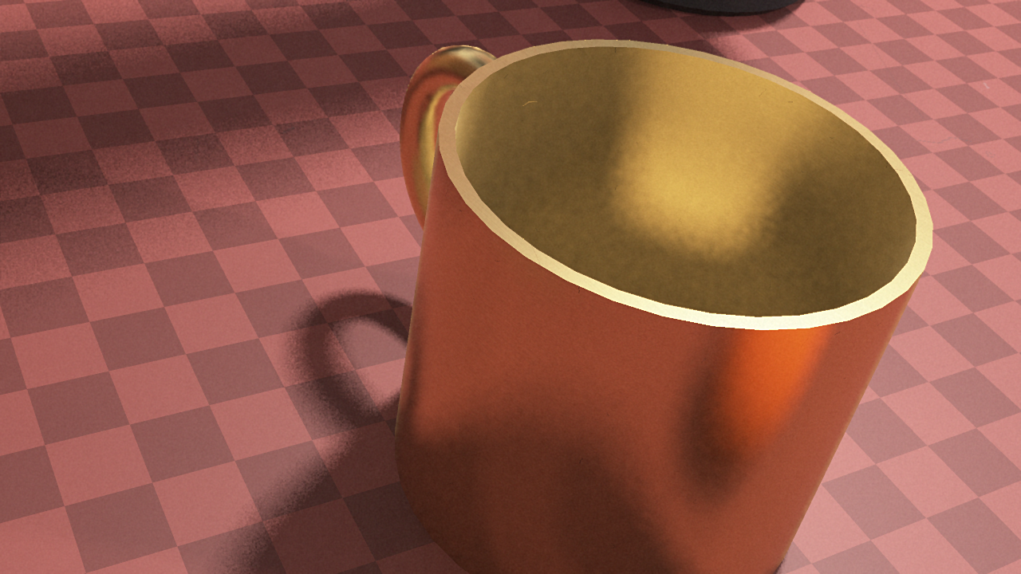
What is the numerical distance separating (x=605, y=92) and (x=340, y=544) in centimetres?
11.0

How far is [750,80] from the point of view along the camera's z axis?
253 mm

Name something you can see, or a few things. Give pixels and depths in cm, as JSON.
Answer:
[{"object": "mug", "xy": [605, 379], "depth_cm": 19.5}]

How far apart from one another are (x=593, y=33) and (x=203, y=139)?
0.16m

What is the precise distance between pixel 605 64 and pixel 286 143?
0.412 ft

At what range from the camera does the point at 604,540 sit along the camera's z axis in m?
0.22

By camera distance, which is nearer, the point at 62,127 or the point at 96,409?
the point at 96,409

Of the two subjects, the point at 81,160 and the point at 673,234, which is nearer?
the point at 673,234

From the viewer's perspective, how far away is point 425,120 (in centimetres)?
27.9

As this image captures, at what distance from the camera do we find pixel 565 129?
0.26 meters

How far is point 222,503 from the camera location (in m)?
0.24

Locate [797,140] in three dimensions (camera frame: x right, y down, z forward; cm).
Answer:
(6.1, -3.1, 25.3)

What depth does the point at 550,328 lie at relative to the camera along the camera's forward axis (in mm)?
194

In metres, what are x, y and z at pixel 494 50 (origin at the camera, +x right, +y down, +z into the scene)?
(-0.006, -0.081, 0.409)

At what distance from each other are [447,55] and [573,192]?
42 millimetres

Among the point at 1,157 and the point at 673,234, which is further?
the point at 1,157

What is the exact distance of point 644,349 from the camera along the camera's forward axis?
0.19m

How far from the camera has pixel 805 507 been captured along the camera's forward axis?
0.783 feet
